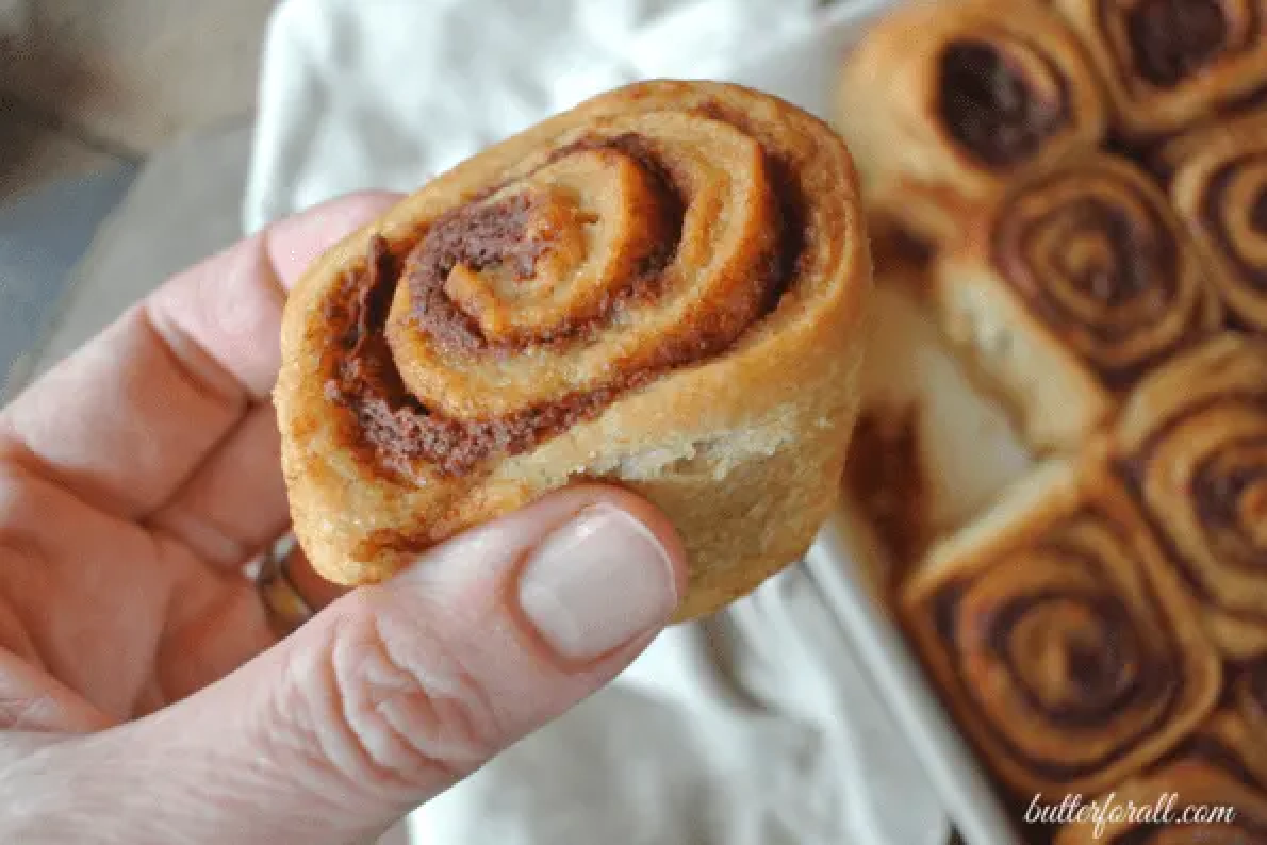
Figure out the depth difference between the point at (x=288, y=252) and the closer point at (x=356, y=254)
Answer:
3 inches.
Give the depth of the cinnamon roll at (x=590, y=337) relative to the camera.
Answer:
7 inches.
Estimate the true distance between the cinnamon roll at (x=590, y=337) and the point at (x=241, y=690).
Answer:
2 inches.
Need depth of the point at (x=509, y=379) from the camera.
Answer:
7 inches.
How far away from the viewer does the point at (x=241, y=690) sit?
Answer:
7 inches.
